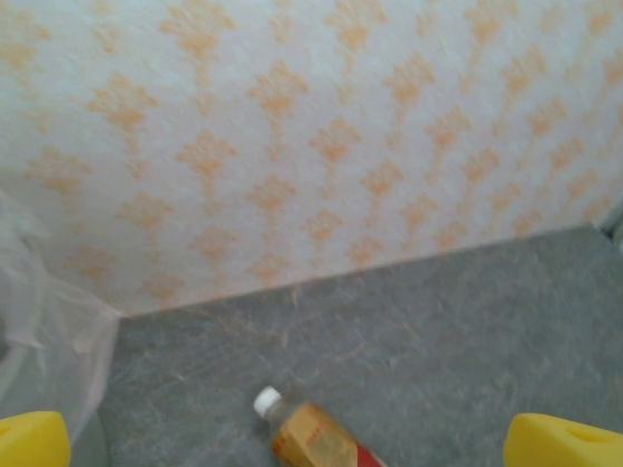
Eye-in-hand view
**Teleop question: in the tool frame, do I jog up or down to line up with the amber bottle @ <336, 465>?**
Down

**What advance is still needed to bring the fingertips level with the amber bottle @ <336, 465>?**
8.5 inches

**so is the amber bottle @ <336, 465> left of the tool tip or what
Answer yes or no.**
No

